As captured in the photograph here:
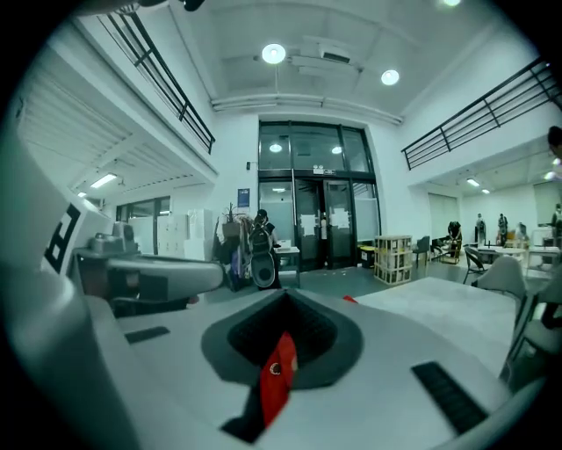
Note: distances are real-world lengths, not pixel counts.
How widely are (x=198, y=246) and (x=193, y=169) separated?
156.2 cm

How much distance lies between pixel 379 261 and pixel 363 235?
4.006 ft

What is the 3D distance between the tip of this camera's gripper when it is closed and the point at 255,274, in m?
1.727

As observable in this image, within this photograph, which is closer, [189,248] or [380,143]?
[189,248]

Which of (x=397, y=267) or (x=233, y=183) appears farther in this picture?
(x=233, y=183)

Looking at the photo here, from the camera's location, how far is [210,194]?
2940 millimetres

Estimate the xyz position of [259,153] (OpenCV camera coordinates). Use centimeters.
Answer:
(-73.2, -196.5, 336.6)

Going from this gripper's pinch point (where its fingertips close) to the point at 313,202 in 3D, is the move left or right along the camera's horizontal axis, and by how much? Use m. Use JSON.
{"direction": "right", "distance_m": 0.737}

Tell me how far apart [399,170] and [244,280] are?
5342 millimetres

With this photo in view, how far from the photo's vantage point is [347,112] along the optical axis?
3.282m

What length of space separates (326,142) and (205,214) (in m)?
3.907

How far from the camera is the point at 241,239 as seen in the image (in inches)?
98.59

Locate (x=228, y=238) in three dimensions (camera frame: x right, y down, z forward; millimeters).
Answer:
(-1090, 265, 2403)

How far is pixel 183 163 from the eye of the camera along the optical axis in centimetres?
189.9

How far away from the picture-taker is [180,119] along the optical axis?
1.677m

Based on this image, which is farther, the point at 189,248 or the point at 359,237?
the point at 359,237

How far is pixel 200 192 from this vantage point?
2928 millimetres

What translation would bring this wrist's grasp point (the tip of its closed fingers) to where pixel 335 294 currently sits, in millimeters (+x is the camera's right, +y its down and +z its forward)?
(847, 1152, 1950)

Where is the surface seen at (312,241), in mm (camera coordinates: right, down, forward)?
(671, 425, 3361)

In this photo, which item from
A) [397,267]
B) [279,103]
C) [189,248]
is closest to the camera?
[397,267]

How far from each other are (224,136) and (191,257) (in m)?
3.182

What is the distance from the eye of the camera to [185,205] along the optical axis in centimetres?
288.2

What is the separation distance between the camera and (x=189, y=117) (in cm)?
190.9

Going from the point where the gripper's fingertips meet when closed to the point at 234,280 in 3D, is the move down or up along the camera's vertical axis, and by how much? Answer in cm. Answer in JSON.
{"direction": "down", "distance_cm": 100.5}

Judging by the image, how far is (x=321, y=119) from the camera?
342.2cm

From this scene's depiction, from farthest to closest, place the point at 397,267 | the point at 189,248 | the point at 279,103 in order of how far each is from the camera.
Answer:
1. the point at 279,103
2. the point at 189,248
3. the point at 397,267

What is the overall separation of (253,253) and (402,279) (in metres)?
2.829
